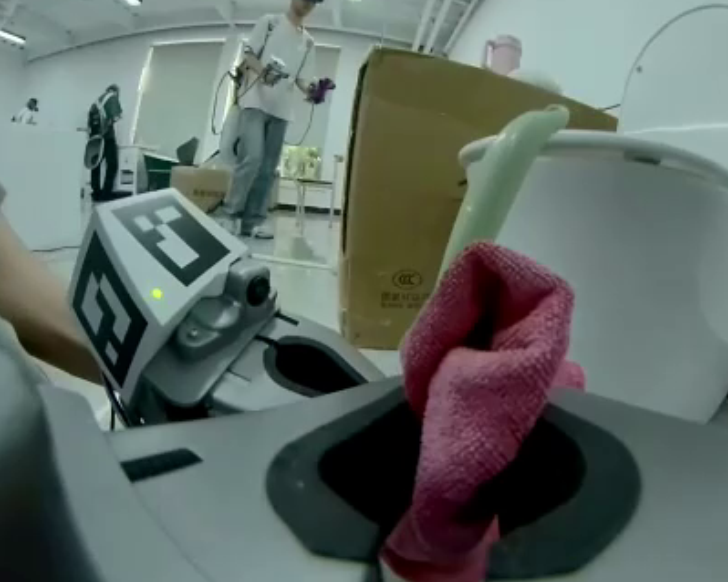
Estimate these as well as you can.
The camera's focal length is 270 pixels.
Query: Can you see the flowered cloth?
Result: No
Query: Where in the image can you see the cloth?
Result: x=478, y=404
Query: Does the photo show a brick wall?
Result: No
